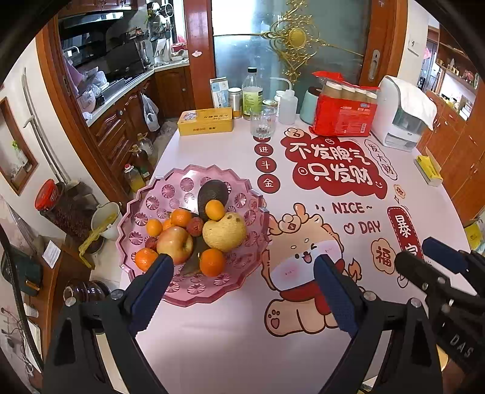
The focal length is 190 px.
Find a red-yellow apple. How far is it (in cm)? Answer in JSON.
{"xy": [174, 245], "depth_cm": 27.7}
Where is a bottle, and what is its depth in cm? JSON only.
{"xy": [251, 90], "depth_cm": 53.4}
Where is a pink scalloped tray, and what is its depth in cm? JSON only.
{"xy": [181, 185], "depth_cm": 38.0}
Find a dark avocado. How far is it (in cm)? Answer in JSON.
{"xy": [212, 194], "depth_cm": 32.5}
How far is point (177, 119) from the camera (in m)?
2.009
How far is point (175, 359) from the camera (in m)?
0.218
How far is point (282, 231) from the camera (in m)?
0.363
